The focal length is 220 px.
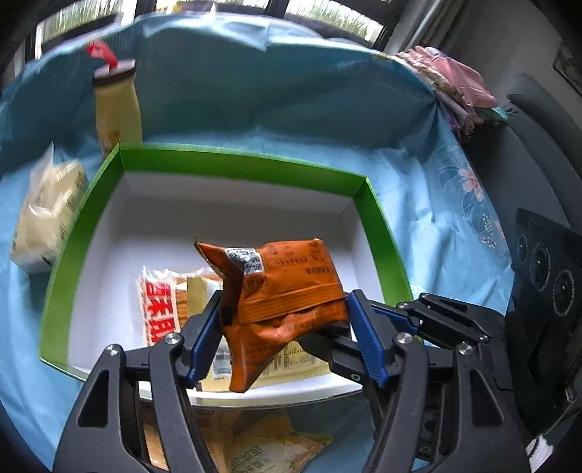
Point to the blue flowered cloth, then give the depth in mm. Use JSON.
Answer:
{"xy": [437, 203], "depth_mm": 400}

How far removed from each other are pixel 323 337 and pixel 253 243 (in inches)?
5.62

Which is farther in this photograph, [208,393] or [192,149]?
[192,149]

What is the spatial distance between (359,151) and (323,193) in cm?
20.5

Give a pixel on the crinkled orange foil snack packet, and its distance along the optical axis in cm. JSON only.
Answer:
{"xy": [287, 291], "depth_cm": 9.0}

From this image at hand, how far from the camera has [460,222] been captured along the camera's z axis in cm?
41.4

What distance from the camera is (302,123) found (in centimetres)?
35.7

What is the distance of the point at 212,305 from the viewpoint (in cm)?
9.3

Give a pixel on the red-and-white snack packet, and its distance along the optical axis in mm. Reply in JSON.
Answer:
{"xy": [160, 309], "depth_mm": 145}

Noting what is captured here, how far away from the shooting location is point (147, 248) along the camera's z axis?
18.3cm

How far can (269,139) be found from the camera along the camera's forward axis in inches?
12.61

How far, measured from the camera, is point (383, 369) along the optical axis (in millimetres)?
63

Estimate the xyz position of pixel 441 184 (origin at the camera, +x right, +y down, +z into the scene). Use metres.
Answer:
(0.376, -0.136, 0.462)

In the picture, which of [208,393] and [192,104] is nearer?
[208,393]

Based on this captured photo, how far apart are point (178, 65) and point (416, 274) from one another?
472 millimetres

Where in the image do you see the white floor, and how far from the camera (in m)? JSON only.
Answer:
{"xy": [233, 209], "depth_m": 0.240}

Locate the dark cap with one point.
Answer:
(114,78)

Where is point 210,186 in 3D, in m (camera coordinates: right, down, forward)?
(-0.084, -0.053, 0.216)

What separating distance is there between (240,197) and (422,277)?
243 mm

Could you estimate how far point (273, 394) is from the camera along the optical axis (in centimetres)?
14.4

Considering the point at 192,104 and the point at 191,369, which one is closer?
the point at 191,369

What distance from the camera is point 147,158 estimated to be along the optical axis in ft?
0.564
